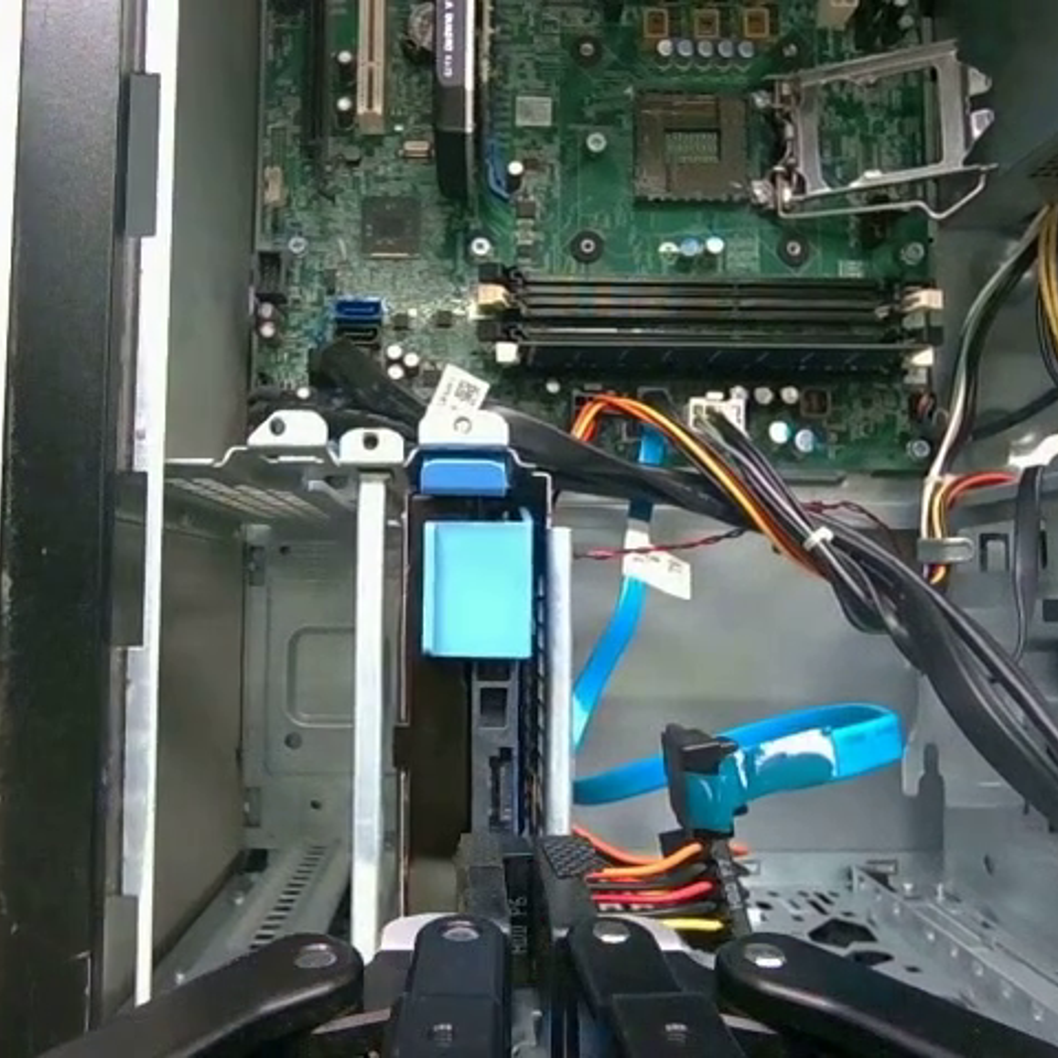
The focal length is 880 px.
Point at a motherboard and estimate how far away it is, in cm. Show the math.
Location: (521, 192)
Opposite edges: (261, 236), (929, 236)
Apparent size = 929 - 261 = 668 px
Real size ≈ 24.2 cm
Distance = focal length * real size / apparent size = 880 * 24.2 / 668 = 31.9 cm
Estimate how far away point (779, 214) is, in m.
0.312
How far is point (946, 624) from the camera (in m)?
0.227
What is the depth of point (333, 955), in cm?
10.6
